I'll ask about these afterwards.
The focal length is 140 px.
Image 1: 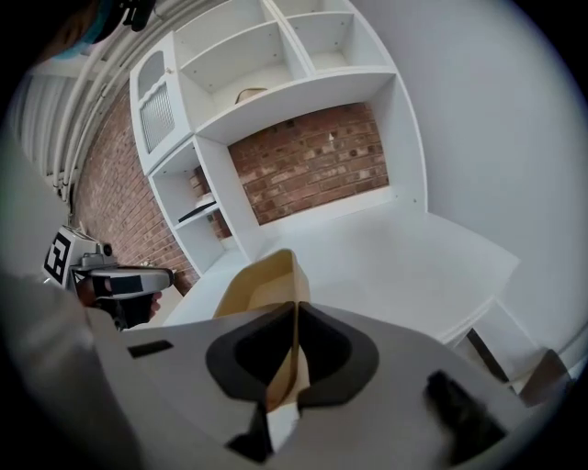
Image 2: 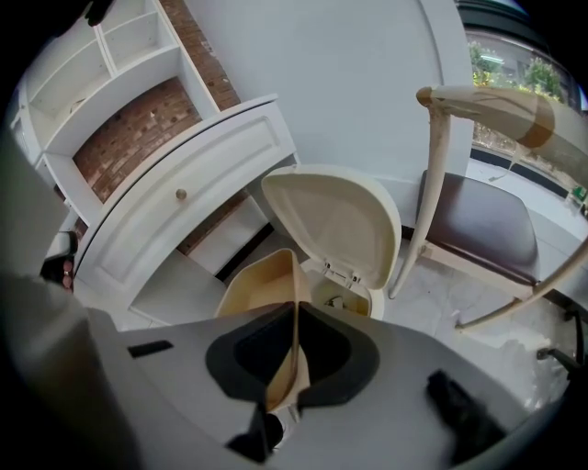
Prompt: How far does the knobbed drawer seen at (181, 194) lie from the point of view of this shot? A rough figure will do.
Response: Around 21 cm.

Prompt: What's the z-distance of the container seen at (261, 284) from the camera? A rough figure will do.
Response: Around 21 cm.

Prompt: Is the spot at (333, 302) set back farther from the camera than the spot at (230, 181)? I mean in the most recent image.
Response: yes

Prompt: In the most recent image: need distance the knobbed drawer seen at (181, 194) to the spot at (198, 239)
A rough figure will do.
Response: My estimate is 78 cm.

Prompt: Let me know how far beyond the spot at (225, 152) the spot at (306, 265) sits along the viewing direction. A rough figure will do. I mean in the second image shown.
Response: 8 cm farther.

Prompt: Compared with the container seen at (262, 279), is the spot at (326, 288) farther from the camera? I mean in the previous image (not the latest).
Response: yes

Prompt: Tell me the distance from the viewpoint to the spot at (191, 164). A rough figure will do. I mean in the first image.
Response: Depth: 51 cm.

